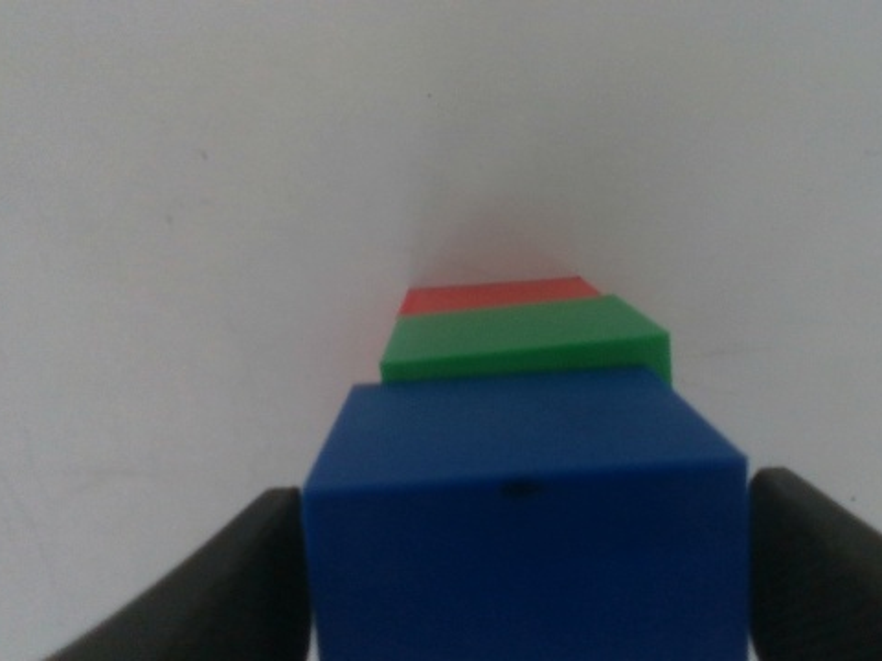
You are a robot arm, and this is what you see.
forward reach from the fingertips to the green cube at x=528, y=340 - 0.067 m
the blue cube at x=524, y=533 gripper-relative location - 0.002 m to the left / 0.005 m up / 0.003 m back
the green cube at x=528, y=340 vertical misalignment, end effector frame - 0.005 m up
